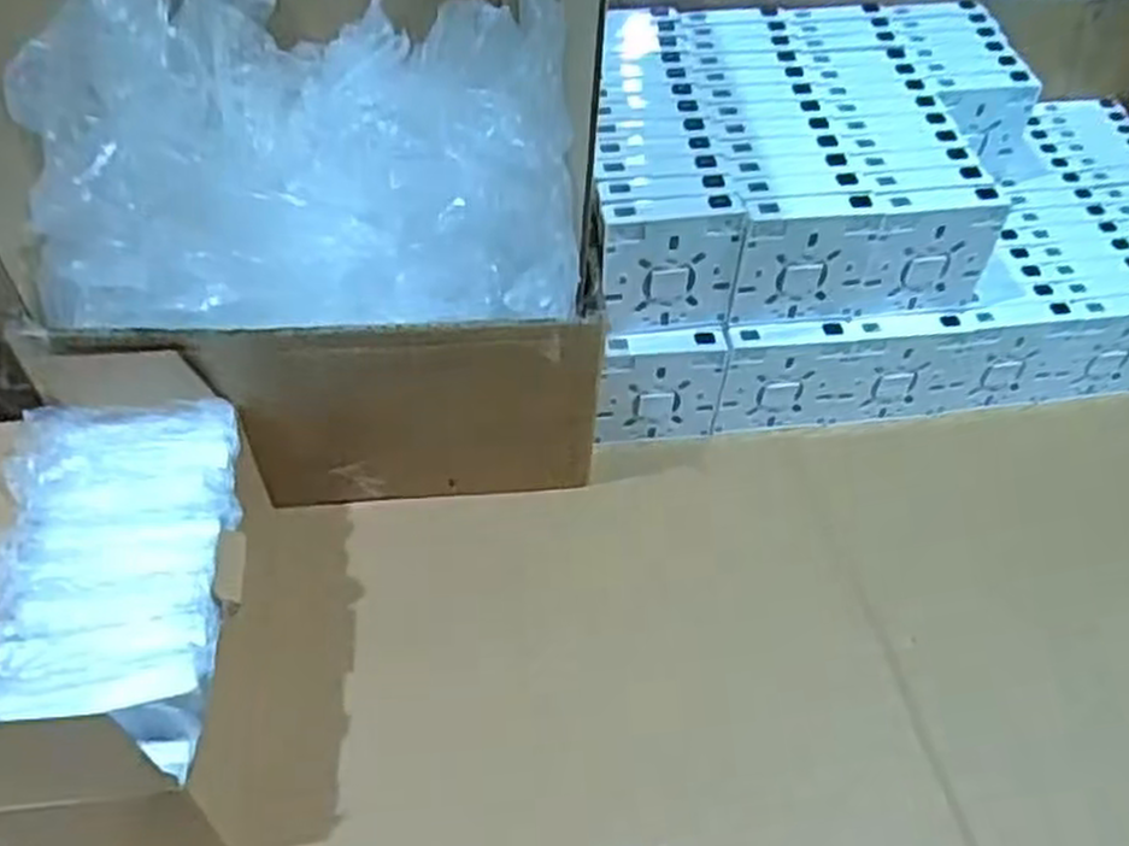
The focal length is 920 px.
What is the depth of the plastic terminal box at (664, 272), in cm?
57.0
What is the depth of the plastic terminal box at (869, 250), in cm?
59.3
